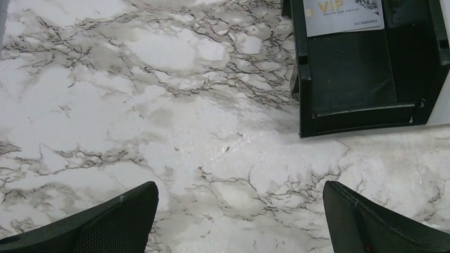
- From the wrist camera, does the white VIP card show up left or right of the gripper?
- right
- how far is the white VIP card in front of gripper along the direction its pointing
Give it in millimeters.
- 231 millimeters
